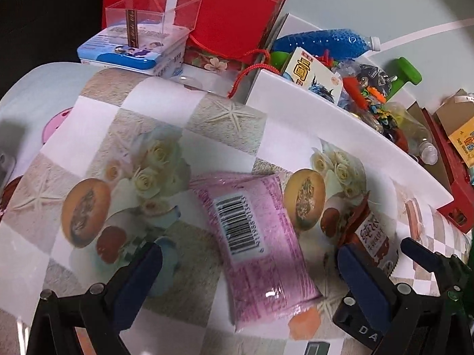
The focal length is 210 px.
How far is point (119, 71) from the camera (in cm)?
15.5
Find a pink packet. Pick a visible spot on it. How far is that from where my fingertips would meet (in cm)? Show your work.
Where the fingertips would meet: at (248, 239), depth ≈ 13.1 cm
Pink packet: at (271, 284), depth ≈ 10.6 cm
Forward = object depth - fingertip depth = 10.6 - 13.1 = -2.5 cm
Right of the fingertips ≈ 1.3 cm
Down from the fingertips ≈ 2.0 cm
Straight-line distance = sqrt(forward^2 + right^2 + down^2) = sqrt((-2.5)^2 + 1.3^2 + 2.0^2) = 3.5 cm
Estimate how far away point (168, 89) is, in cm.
16.2
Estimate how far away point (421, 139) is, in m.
0.30
